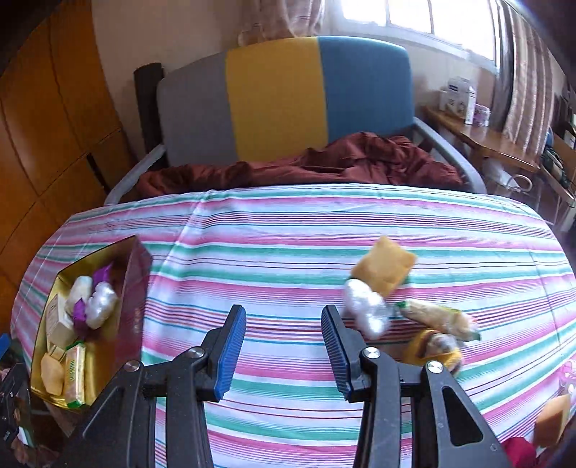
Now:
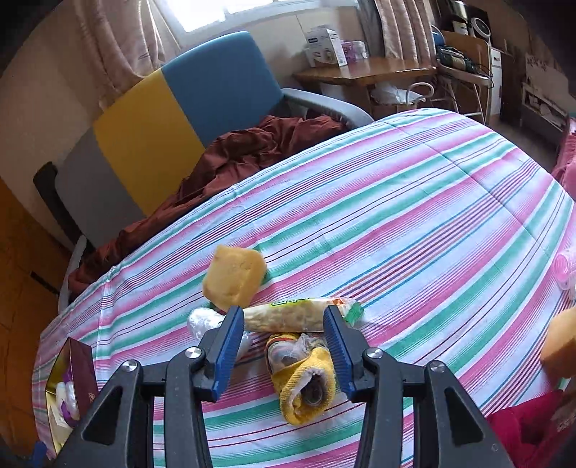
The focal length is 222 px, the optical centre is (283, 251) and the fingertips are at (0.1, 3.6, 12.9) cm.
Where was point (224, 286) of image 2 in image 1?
[385, 272]
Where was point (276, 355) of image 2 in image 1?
[441, 343]
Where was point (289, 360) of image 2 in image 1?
[448, 349]
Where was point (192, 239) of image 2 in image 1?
[333, 211]
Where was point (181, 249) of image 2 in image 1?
[319, 214]
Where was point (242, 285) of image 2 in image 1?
[399, 278]
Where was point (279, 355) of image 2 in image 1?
[443, 343]
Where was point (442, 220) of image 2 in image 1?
[518, 299]
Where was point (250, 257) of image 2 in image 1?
[409, 259]
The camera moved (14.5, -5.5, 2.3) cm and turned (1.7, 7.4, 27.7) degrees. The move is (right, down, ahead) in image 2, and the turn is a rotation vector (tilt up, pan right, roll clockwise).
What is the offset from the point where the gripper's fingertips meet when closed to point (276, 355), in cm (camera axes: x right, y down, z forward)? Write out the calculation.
In image 1: (441, 343)
Lens distortion: too large to triangulate
Estimated depth ≈ 14.2 cm
Right of the camera ≈ -0.5 cm
Down from the camera ≈ 7.2 cm
From the fingertips = (right, down, depth) − fingertips = (-0.5, 7.2, 14.2) − (0.1, 3.6, 12.9) = (-0.6, 3.6, 1.3) cm
Would the fingertips close on that exact spot? no
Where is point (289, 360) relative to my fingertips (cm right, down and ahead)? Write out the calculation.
In image 1: (448, 349)
Lens distortion: too large to triangulate
Estimated depth ≈ 13.6 cm
Right of the camera ≈ 0.4 cm
Down from the camera ≈ 7.3 cm
From the fingertips = (right, down, depth) − fingertips = (0.4, 7.3, 13.6) − (0.1, 3.6, 12.9) = (0.3, 3.7, 0.7) cm
Would the fingertips close on that exact spot? no
